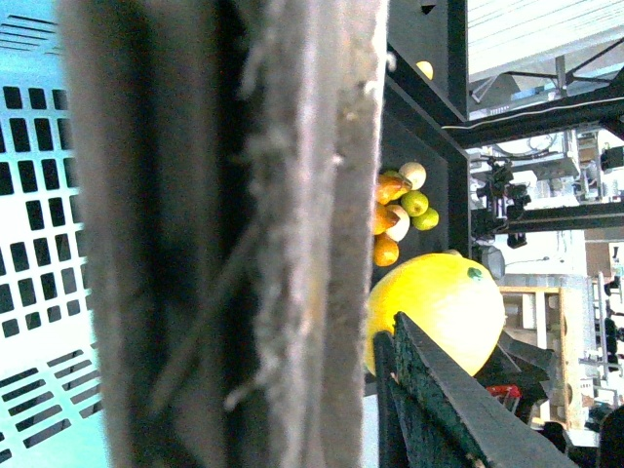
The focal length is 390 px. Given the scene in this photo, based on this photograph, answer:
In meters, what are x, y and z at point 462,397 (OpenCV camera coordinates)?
(0.027, 0.028, 0.069)

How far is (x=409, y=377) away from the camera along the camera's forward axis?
0.288ft

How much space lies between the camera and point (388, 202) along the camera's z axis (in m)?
0.956

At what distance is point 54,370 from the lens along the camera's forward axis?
29.8cm

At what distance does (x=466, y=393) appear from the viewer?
0.228 feet

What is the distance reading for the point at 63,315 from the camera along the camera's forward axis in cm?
30.9

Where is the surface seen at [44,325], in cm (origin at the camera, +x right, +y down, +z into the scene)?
(-20.7, 6.7, 29.9)

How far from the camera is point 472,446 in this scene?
0.060 meters

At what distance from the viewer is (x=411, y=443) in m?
0.083

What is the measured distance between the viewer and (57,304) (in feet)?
1.003

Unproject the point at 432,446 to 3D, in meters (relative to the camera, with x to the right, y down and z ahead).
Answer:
(0.023, 0.039, 0.073)

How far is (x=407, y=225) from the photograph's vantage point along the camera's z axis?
0.938 meters
